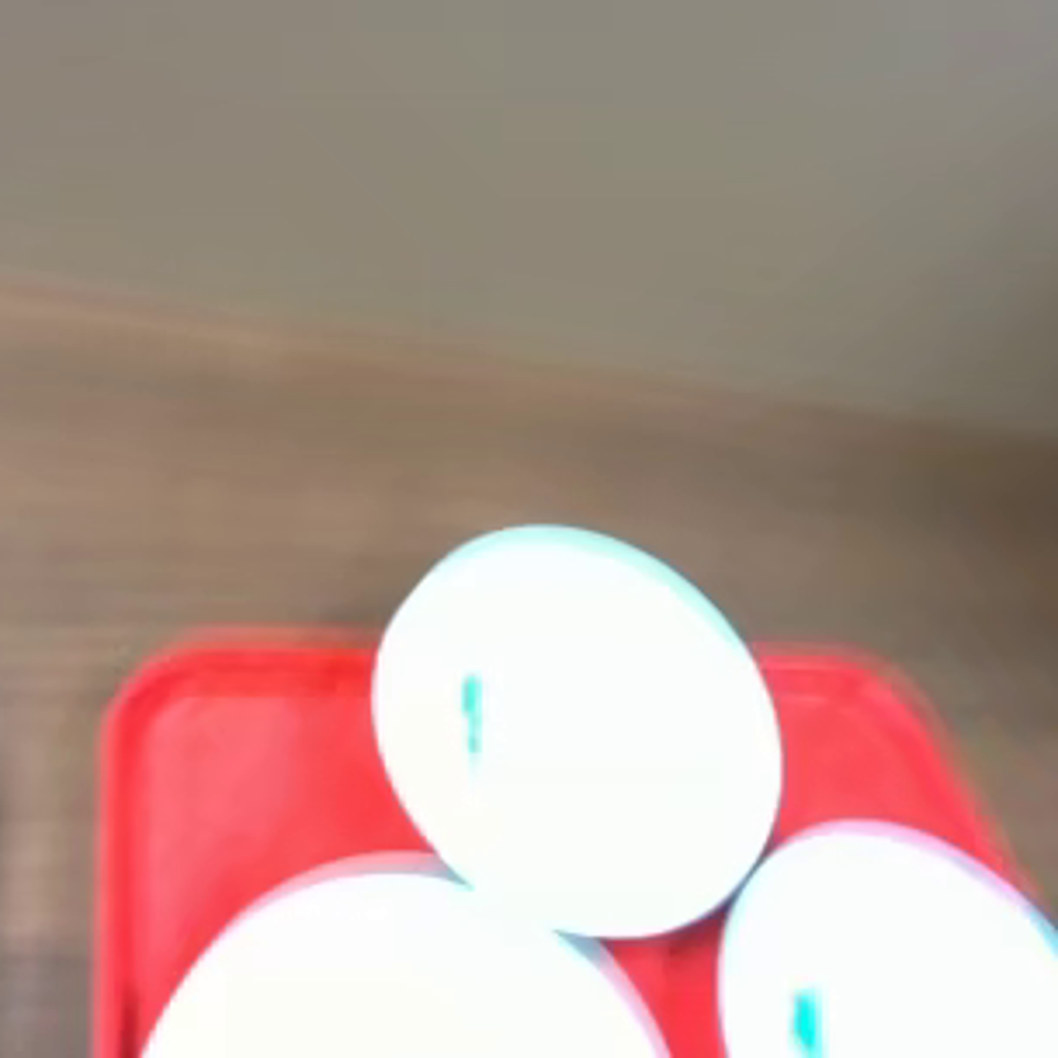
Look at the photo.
The white plate at pixel (577, 726) is where the tray at pixel (244, 782) has to end up. Which way does it move, left or right?
A. left
B. right
Answer: B
Compared with 10 cm, is the white plate at pixel (577, 726) narrower?
A. Yes
B. No
Answer: B
